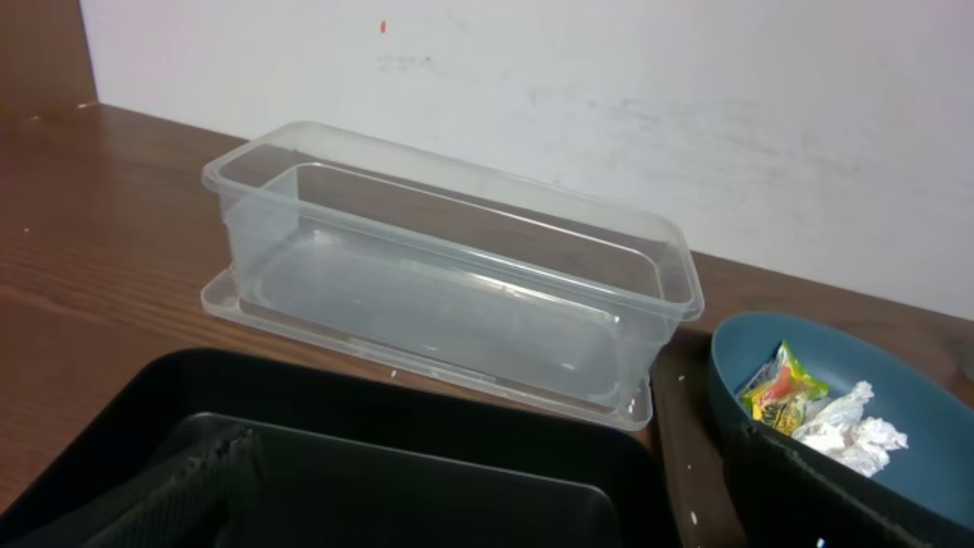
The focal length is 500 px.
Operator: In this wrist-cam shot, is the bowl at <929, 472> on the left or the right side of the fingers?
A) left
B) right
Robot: B) right
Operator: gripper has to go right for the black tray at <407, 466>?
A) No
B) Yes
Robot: A) No
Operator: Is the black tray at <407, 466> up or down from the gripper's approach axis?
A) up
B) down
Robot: B) down
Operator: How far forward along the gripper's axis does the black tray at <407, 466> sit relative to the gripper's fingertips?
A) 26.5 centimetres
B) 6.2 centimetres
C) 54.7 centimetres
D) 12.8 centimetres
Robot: D) 12.8 centimetres
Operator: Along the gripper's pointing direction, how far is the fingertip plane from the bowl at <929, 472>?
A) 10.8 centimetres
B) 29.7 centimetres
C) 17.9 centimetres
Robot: C) 17.9 centimetres
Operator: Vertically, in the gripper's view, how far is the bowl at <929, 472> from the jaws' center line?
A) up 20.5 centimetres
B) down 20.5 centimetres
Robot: B) down 20.5 centimetres
